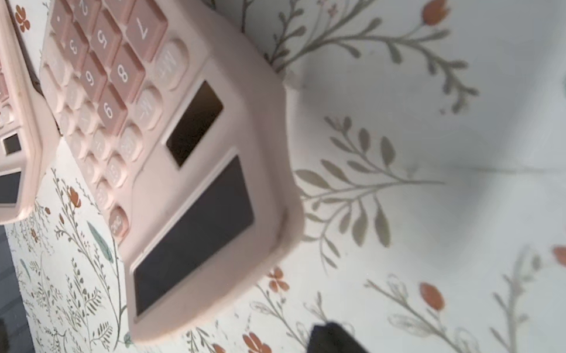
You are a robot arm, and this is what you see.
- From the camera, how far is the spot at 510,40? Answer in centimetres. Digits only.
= 10.2
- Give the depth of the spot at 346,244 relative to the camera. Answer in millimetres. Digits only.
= 151
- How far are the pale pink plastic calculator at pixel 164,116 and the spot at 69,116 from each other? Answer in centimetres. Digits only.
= 8.4
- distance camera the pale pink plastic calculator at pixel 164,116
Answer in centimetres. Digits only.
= 12.9
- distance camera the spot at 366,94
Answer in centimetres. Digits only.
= 12.3
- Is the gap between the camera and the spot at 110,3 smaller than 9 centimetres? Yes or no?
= No
